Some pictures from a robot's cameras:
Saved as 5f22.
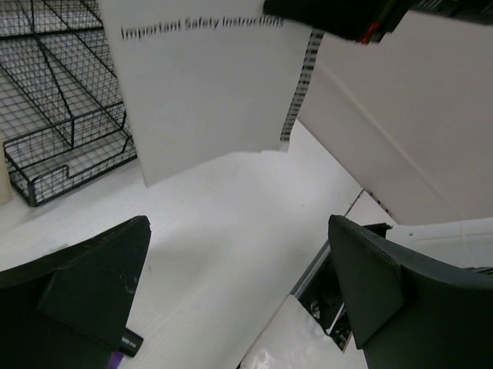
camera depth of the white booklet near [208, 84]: 0.27 metres
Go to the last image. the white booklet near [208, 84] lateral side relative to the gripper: left
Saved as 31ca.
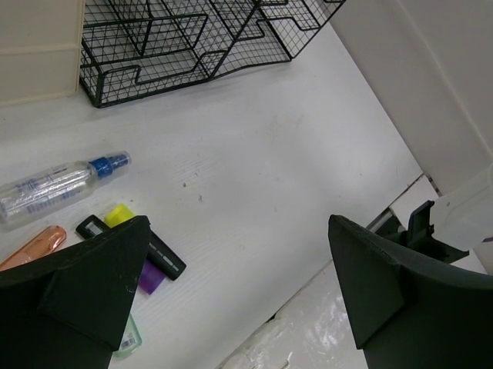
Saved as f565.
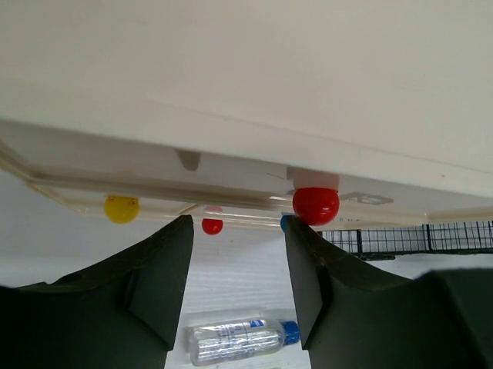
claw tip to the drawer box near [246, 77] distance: 0.09 metres
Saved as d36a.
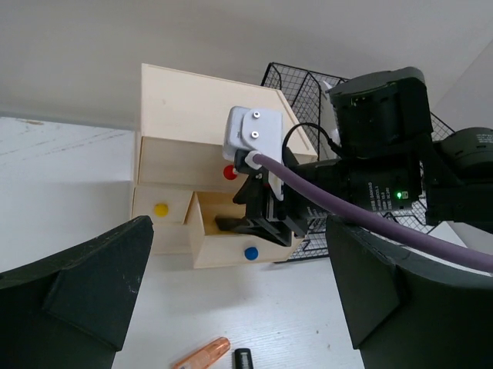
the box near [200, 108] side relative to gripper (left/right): left
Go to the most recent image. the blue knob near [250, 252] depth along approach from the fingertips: 0.11 metres
